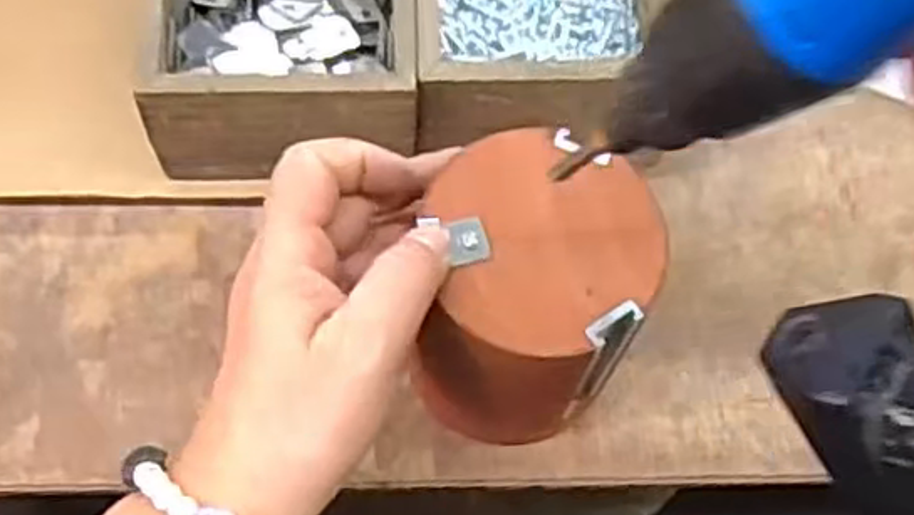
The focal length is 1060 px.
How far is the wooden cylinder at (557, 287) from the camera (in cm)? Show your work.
Edge pixels: (542, 127), (542, 442)
Physical size ≈ 10.8 cm
Size in the image = 442 - 127 = 315 px
Distance = focal length × physical size / size in the image = 1060 × 10.8 / 315 = 36.3 cm
